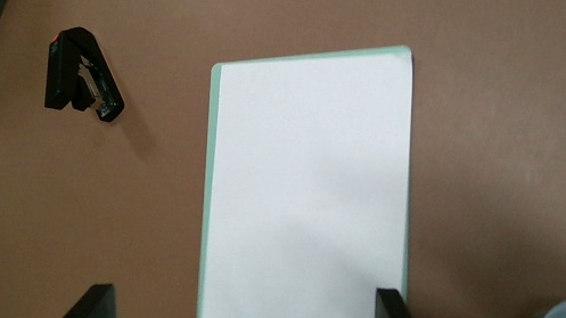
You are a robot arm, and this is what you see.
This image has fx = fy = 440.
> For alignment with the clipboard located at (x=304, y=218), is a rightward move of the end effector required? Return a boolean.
True
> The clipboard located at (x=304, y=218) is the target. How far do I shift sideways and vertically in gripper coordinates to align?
Right: 1.5in, down: 1.9in
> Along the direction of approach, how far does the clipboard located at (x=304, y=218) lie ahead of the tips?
10.2in
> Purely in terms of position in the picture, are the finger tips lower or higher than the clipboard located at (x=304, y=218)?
Lower
